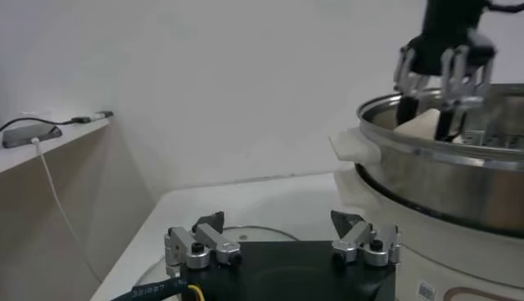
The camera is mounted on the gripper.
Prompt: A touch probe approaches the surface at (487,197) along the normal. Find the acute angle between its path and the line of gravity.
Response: 90°

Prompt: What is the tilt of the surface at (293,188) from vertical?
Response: 90°

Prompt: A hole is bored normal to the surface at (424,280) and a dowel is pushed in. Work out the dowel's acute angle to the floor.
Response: 9°

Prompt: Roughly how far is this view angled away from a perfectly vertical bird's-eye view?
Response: 70°

